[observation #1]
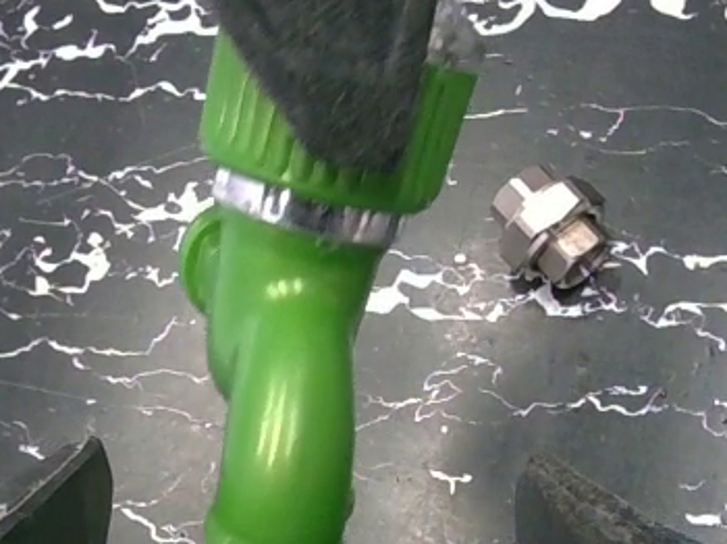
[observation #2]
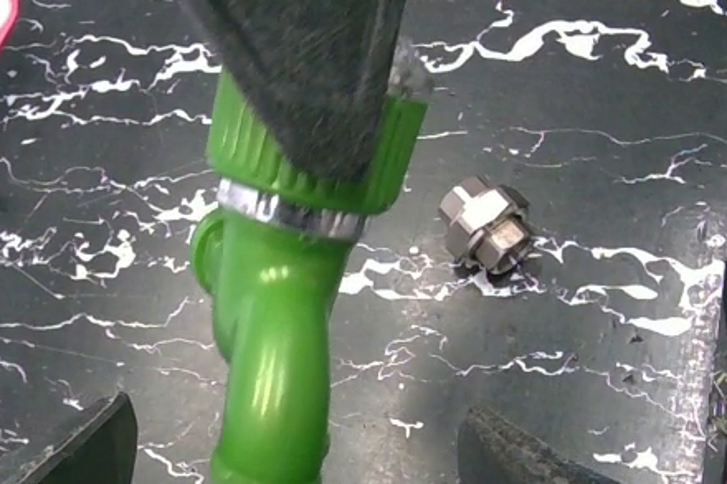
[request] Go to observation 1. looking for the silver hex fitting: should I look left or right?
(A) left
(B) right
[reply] (B)
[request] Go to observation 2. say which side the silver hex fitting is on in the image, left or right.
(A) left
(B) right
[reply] (B)
